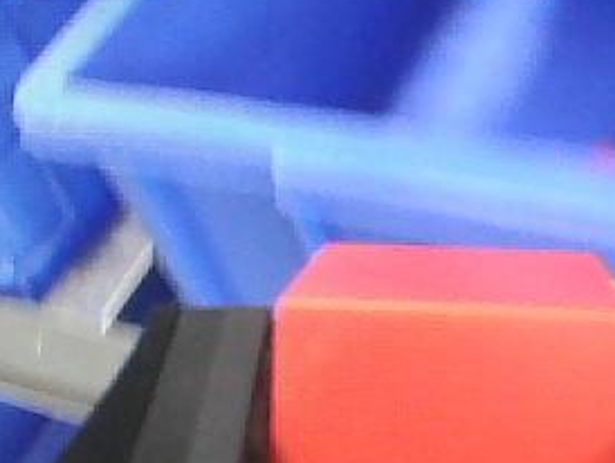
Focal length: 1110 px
The z-distance from the camera to the spot at pixel [499, 385] is 104 mm.
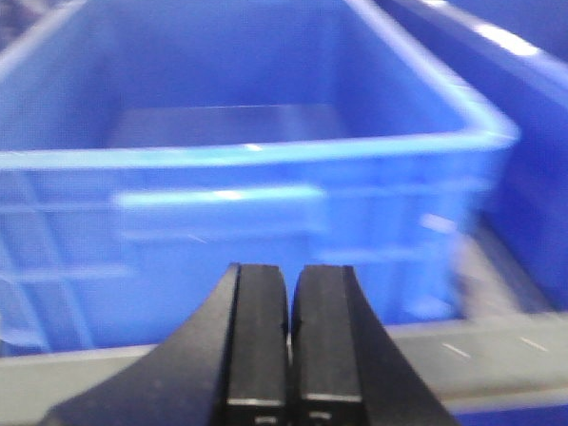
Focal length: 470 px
The z-distance from the camera to the spot at pixel [405, 164] is 262 mm.
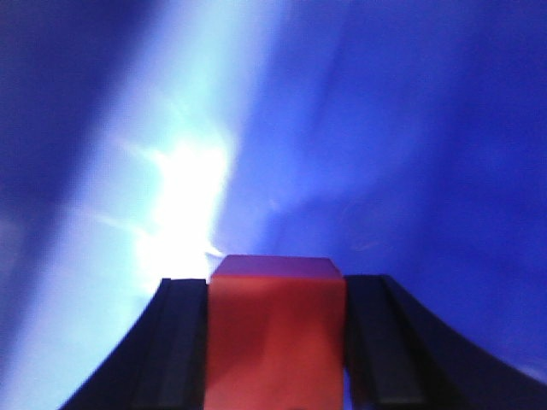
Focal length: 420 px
The z-distance from the camera to the spot at pixel [218, 301] is 103 mm.
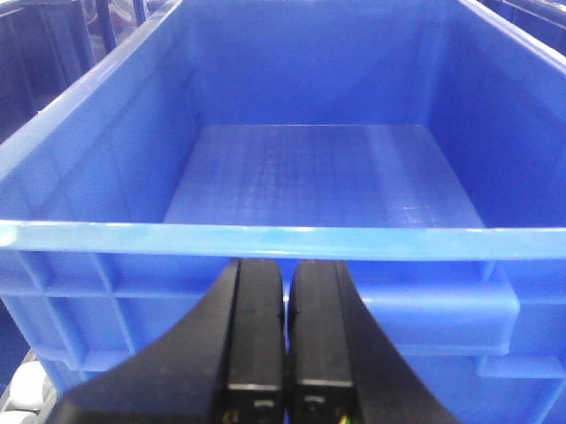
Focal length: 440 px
The z-distance from the camera to the spot at pixel [46, 354] is 206 mm.
